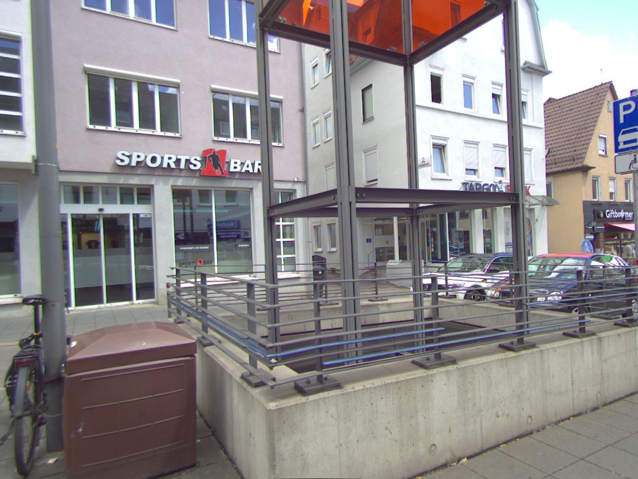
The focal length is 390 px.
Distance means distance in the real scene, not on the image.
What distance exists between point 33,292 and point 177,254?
907 centimetres

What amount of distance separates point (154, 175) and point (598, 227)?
82.3ft

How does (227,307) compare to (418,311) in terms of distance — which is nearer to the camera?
(418,311)

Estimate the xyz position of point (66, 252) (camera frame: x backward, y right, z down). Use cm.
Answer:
(-1032, -662, 33)

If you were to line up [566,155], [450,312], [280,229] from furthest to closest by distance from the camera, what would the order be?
1. [566,155]
2. [280,229]
3. [450,312]

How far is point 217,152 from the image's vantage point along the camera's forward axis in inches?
468

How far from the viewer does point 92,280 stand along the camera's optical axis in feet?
35.2

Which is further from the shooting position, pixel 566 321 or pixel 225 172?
pixel 225 172

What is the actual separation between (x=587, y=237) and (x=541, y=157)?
23.6 feet

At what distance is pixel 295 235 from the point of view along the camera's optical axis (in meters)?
13.4

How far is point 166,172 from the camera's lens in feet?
37.0

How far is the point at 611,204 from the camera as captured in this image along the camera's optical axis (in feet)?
80.8

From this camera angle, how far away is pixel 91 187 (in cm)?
1216

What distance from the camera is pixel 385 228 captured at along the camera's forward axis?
25284mm

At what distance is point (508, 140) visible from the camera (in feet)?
15.1

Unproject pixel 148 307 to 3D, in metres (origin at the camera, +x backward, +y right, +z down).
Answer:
(-10.28, -4.48, 1.72)

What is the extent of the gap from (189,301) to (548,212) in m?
22.4

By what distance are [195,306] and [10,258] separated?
4.56m

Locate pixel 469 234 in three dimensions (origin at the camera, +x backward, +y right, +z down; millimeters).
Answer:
(-18011, 6911, -216)

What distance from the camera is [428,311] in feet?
22.1

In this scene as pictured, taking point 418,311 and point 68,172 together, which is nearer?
point 418,311

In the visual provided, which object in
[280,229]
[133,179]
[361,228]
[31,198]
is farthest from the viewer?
[361,228]

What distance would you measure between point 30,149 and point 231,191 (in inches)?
463
